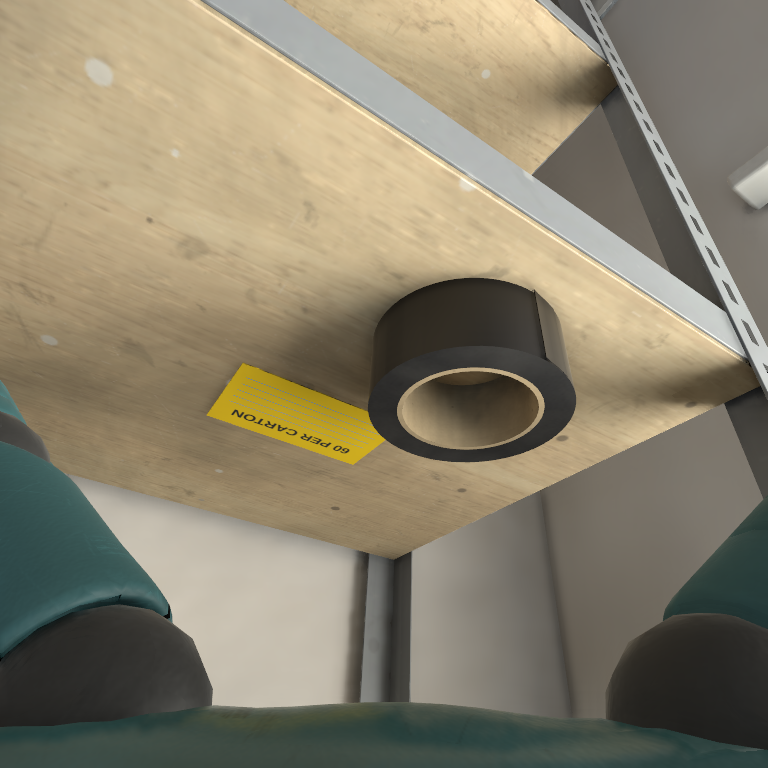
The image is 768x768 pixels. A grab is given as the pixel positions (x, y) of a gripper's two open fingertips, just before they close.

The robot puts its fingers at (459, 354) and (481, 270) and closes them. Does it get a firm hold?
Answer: Yes

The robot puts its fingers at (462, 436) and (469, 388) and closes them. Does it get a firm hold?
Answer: Yes

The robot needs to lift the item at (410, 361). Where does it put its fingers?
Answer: [[346, 397], [447, 376]]

